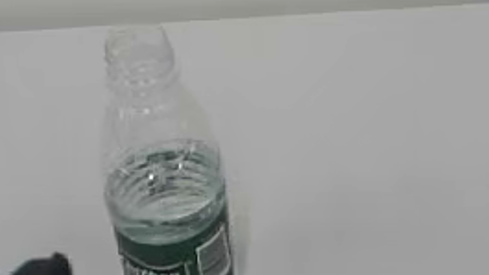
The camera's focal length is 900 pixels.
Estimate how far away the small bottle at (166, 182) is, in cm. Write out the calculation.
Physical span ≈ 5.5 cm
Endpoints: (106, 190), (221, 175)
Span in the image = √((221 - 106)² + (190 - 175)²) = 116 px
Distance from the camera = focal length · physical span / span in the image = 900 · 5.5 / 116 = 42.7 cm
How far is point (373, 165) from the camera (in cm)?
57.8
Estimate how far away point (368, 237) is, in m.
0.530
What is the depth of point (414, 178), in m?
0.566
